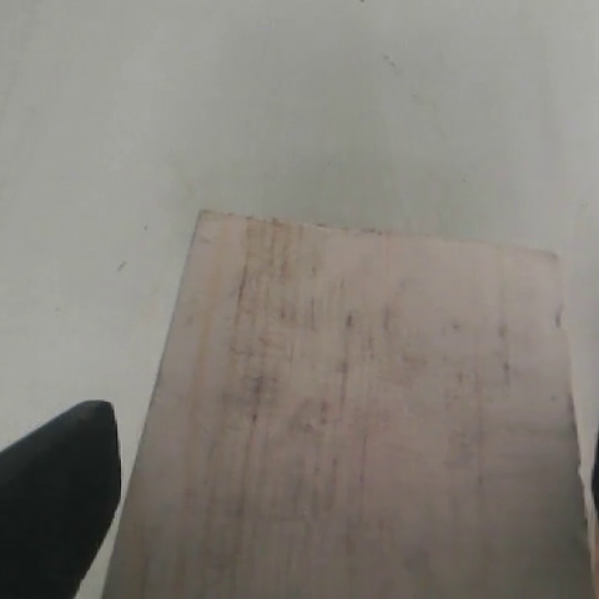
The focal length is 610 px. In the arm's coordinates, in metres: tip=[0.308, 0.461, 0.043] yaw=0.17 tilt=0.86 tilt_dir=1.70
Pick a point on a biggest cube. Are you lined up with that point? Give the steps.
Biggest cube: at (372, 338)
Spot straight below the gripper: (364, 445)
Offset right in the picture ≈ 0.001 m
Offset up in the picture ≈ 0.019 m
Picture right, in the arm's axes = (cos(yaw), sin(yaw)) = (cos(0.17), sin(0.17)) = (0.986, 0.169)
Picture up, in the arm's axes = (-sin(yaw), cos(yaw)) = (-0.169, 0.986)
Move = offset right × picture right + offset up × picture up = 0.001 × (0.986, 0.169) + 0.019 × (-0.169, 0.986) = (-0.002, 0.019) m
Target = tip + move = (0.308, 0.461) + (-0.002, 0.019) = (0.306, 0.480) m
Distance to move = √((-0.002)² + 0.019²) = 0.019 m
Lined up (within 0.02 m)? 0.019 < 0.02, so yes
